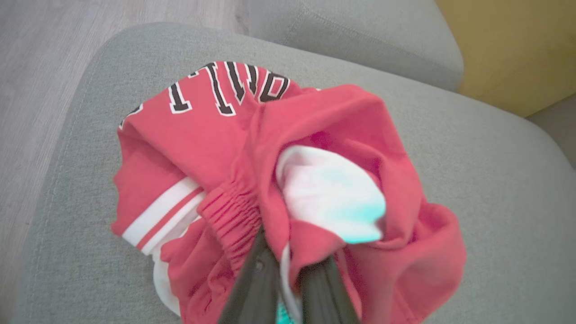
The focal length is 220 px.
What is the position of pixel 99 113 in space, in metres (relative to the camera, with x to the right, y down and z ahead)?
(-0.199, -0.053, 0.234)

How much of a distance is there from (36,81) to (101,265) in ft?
2.206

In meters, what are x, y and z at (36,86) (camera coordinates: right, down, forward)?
(-0.625, -0.190, 0.534)

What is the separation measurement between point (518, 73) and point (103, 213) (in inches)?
34.73

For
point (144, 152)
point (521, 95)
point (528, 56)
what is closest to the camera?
point (144, 152)

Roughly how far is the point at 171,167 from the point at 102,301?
0.118 meters

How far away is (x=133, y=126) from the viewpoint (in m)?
0.159

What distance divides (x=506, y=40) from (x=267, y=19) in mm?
603

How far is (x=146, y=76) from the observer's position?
268 mm

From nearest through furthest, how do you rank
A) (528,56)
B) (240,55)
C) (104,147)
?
1. (104,147)
2. (240,55)
3. (528,56)

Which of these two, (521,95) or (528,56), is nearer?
(528,56)

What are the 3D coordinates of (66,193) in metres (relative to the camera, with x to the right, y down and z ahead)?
(-0.194, 0.027, 0.193)

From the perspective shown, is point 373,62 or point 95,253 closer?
point 95,253

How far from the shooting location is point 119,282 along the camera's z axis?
173mm

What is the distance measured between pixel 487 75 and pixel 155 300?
842mm

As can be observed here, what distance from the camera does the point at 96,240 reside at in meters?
0.181

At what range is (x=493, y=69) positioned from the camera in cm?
58.2

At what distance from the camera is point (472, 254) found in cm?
33.5

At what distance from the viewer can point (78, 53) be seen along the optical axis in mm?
616

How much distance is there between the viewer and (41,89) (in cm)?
53.6

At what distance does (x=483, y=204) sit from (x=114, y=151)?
547 mm

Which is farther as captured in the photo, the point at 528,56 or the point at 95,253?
the point at 528,56

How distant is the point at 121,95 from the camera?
0.249m
